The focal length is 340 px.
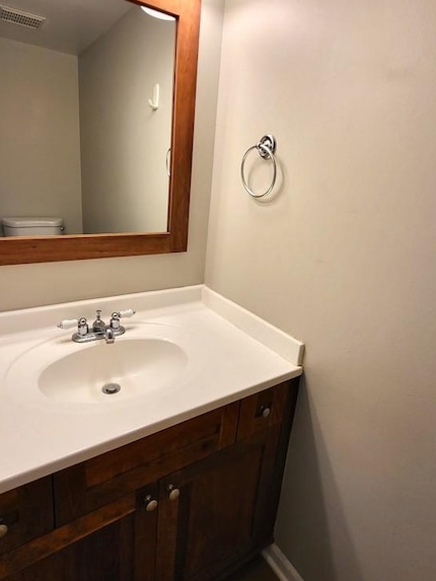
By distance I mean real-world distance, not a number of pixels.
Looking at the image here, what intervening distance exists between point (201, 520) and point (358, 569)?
46cm

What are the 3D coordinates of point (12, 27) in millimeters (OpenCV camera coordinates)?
(-576, -739, 881)

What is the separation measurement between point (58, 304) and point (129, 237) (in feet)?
1.10

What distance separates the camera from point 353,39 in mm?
781

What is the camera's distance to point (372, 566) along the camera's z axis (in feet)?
3.26

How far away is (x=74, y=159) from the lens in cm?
108

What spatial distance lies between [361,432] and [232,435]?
0.35 m

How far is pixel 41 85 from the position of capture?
96cm

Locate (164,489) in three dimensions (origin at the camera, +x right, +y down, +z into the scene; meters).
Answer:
(-0.14, 0.51, 0.93)

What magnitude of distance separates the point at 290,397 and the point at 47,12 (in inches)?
54.1

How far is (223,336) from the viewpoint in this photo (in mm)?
1238

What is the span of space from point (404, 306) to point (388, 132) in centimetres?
40

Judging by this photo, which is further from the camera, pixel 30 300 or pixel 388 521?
pixel 30 300

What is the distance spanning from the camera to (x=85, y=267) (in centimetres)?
119

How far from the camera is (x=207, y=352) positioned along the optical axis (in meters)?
1.12

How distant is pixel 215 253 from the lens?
1.39m

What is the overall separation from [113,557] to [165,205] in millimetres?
1055

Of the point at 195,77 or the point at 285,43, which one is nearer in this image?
the point at 285,43

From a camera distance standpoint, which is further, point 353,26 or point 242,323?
point 242,323

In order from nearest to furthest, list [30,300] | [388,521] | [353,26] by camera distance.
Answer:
[353,26] → [388,521] → [30,300]

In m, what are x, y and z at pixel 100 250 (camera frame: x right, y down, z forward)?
(-0.42, -0.15, 1.19)

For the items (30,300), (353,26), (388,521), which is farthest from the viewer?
(30,300)

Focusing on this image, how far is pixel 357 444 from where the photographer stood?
97cm
